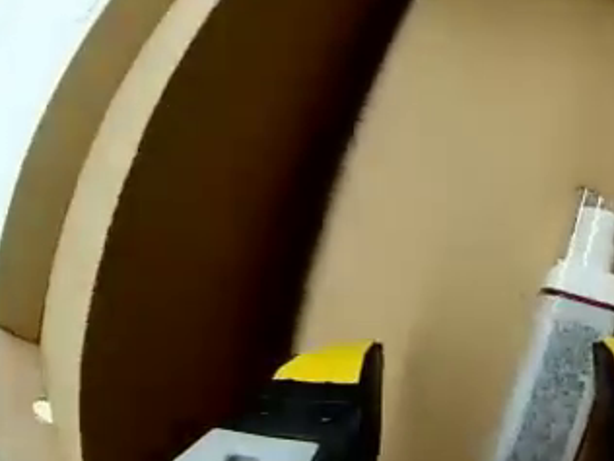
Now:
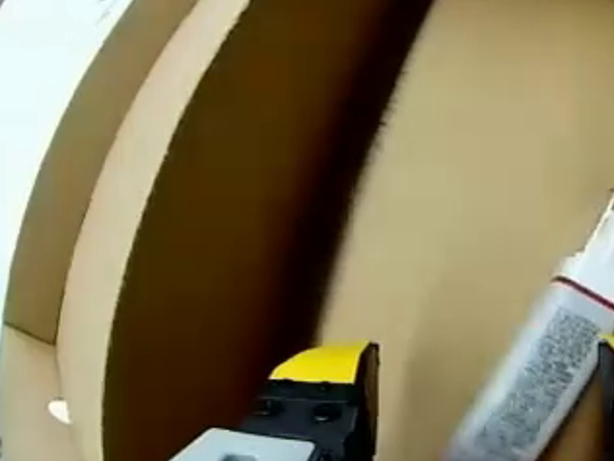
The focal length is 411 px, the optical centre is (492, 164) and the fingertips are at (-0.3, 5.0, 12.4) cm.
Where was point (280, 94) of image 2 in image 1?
[255, 90]
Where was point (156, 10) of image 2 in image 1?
[137, 4]
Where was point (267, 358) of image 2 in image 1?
[248, 356]
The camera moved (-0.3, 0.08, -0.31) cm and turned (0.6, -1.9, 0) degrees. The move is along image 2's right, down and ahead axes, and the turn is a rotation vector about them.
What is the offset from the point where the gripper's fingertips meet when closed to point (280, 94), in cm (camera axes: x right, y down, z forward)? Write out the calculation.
Same point in image 1: (255, 90)
Lens distortion: too large to triangulate
Depth by eye ≈ 13.1 cm
Right of the camera ≈ -7.5 cm
Down from the camera ≈ -2.5 cm
From the fingertips = (right, down, depth) - fingertips = (-7.5, -2.5, 13.1) - (-0.3, 5.0, 12.4) = (-7.2, -7.5, 0.7) cm
If I closed now, would that point be between the fingertips? no
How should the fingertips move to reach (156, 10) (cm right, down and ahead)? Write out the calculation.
Same point in image 1: (137, 4)
Lens distortion: too large to triangulate
Depth by eye ≈ 17.8 cm
Right of the camera ≈ -21.0 cm
Down from the camera ≈ -9.6 cm
From the fingertips = (right, down, depth) - fingertips = (-21.0, -9.6, 17.8) - (-0.3, 5.0, 12.4) = (-20.7, -14.6, 5.4) cm
If I closed now, would that point be between the fingertips? no
